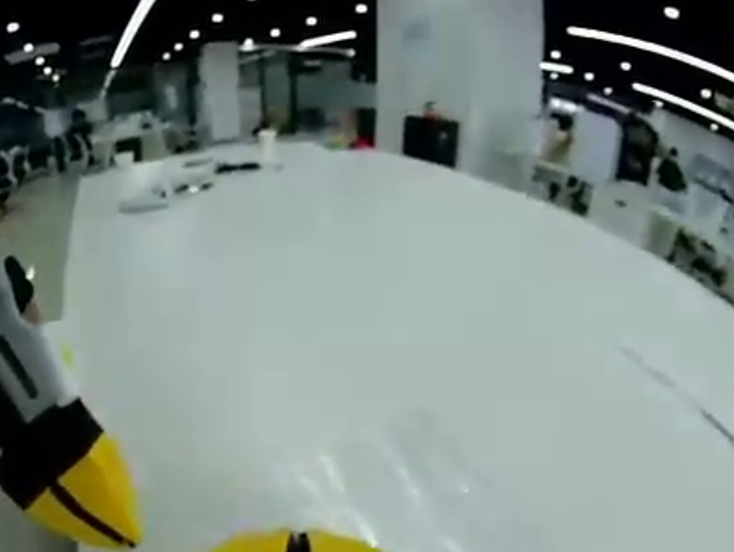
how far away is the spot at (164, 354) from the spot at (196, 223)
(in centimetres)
38.7
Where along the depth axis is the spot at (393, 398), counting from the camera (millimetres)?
310
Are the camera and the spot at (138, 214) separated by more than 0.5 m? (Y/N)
Y
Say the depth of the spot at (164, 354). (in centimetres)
32.8
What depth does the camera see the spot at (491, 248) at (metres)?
0.658
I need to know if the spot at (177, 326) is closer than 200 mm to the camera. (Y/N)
N
